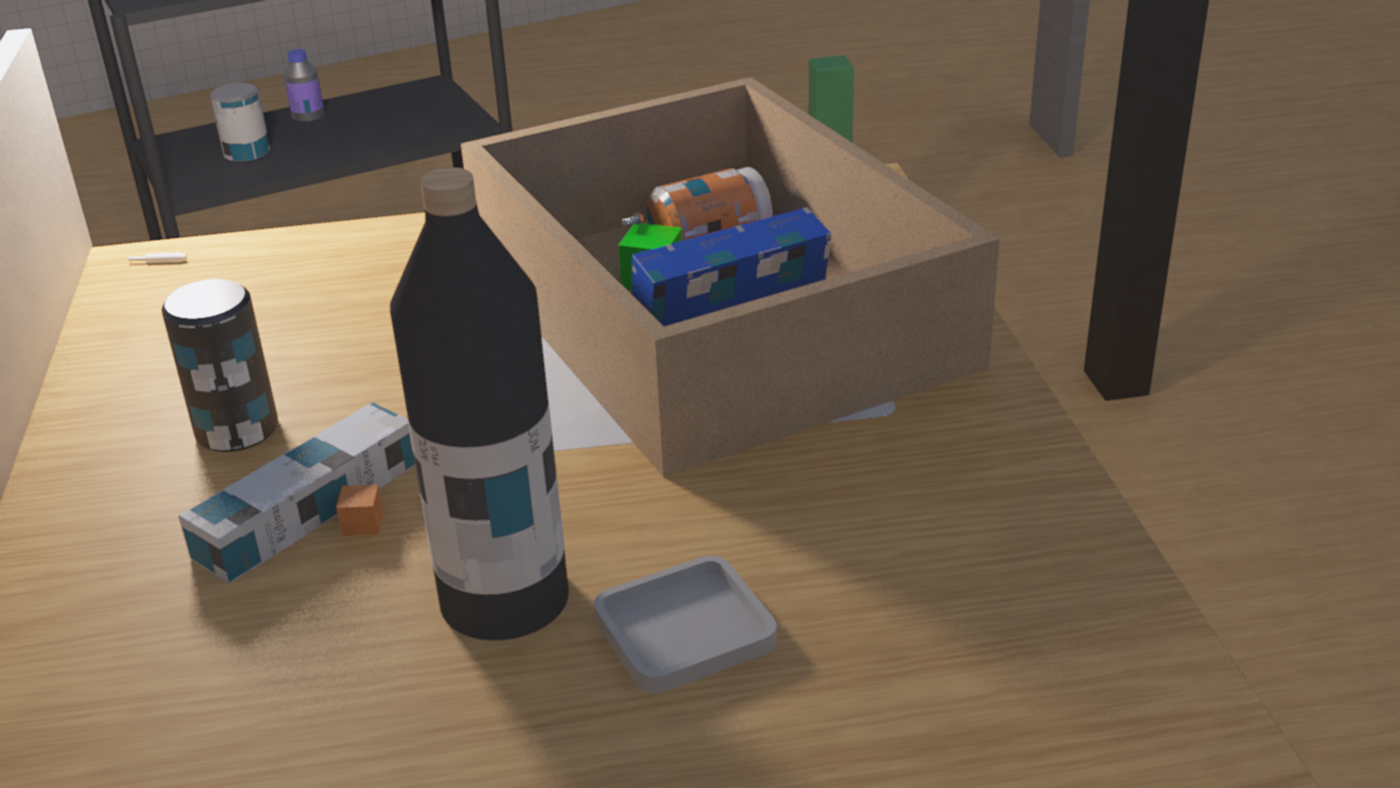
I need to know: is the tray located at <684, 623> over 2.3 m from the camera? no
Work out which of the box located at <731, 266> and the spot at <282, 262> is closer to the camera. The box located at <731, 266> sits closer.
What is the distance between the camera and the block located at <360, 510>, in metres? Close to 1.08 m.
